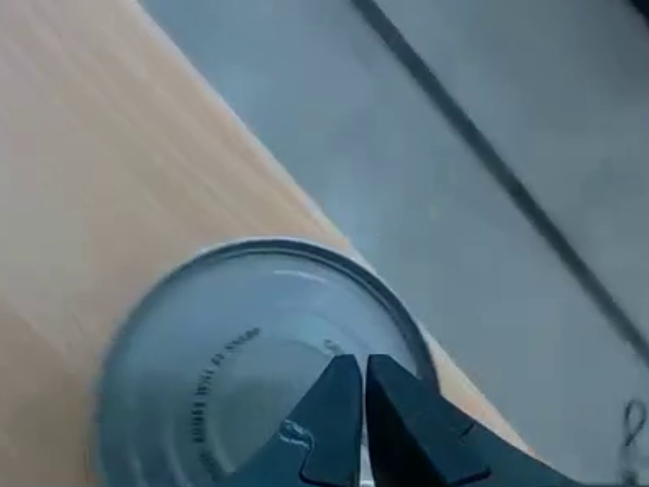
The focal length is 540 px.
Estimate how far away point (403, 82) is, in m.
1.49
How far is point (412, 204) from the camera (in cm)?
140.9
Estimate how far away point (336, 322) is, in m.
0.13
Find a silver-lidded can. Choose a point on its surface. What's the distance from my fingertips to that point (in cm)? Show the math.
Where the fingertips would meet: at (378, 387), depth ≈ 10.9 cm
Silver-lidded can: at (235, 330), depth ≈ 12.9 cm
Forward = object depth - fingertip depth = 12.9 - 10.9 = 2.0 cm
Right of the fingertips ≈ -3.2 cm
Down from the fingertips ≈ -1.0 cm
Distance = √(forward² + right² + down²) = √(2.0² + (-3.2)² + (-1.0)²) = 3.9 cm
